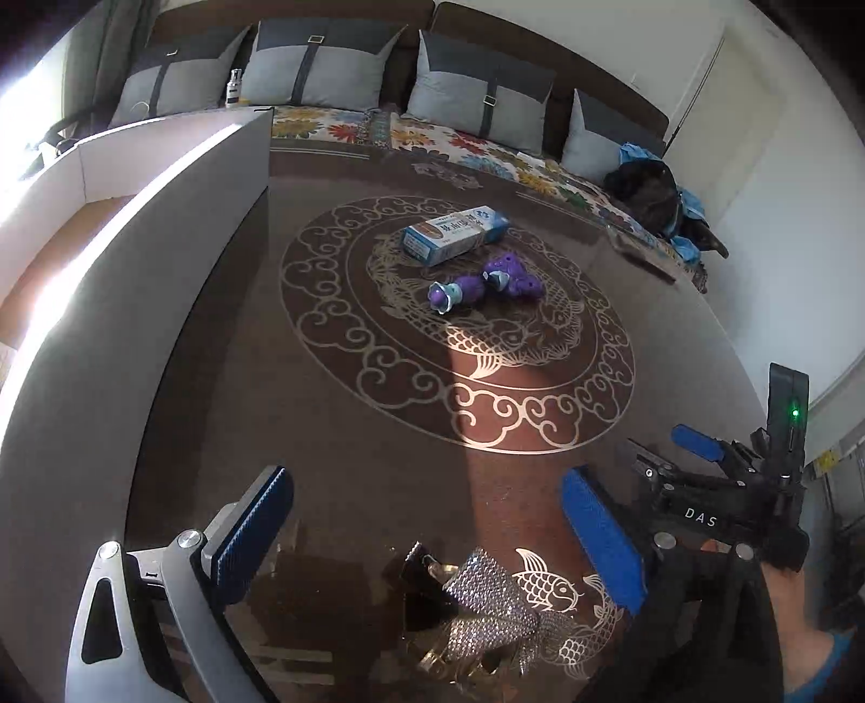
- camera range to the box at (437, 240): 281 mm
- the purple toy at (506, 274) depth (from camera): 286 mm
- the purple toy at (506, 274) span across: 49 mm
